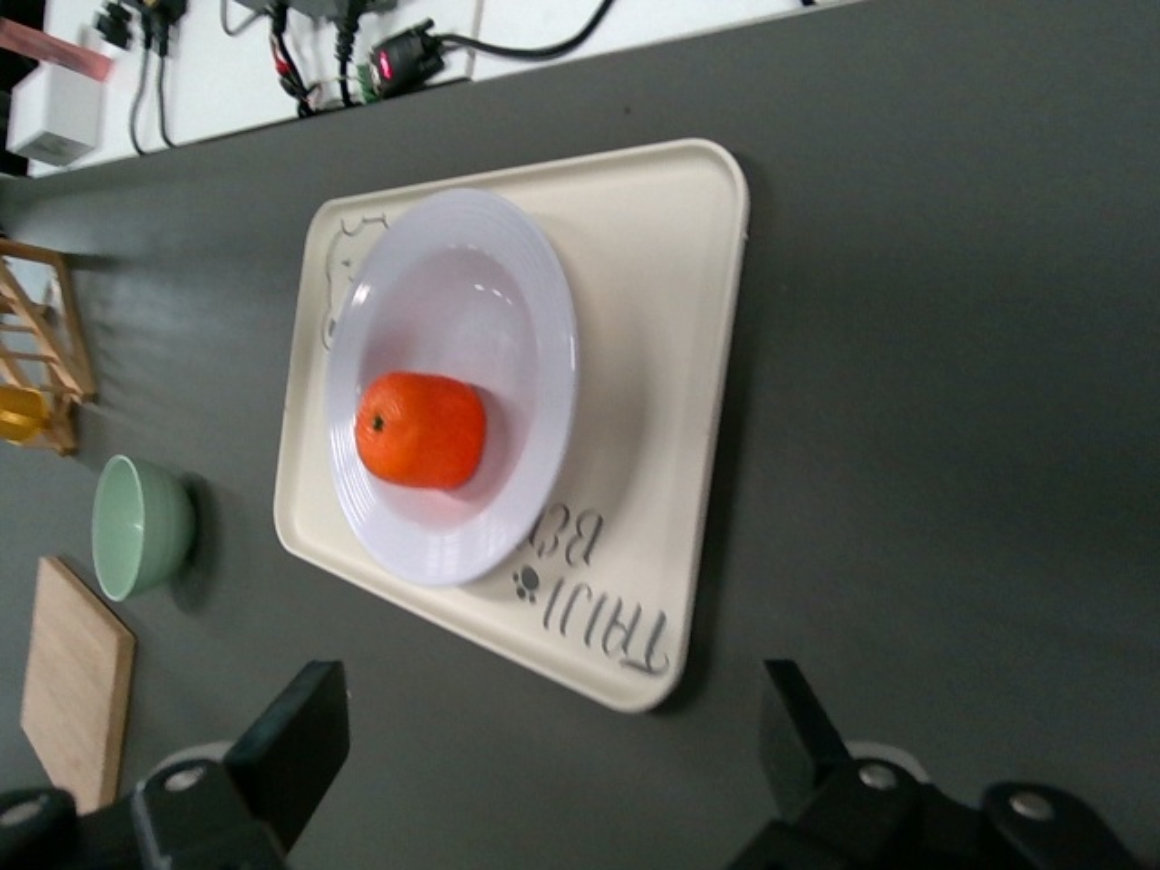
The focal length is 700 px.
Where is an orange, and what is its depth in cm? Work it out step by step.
Pixel: (423, 430)
Endpoints: (355, 424), (485, 438)
Apparent span = √((485 - 355)² + (438 - 424)²) = 131 px
True span ≈ 7.2 cm
Distance = focal length × true span / apparent span = 700 × 7.2 / 131 = 38.5 cm
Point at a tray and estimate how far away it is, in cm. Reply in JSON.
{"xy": [671, 327], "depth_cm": 33.2}
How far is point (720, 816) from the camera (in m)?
0.301
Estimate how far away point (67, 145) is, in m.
0.993
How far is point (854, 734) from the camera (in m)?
0.268
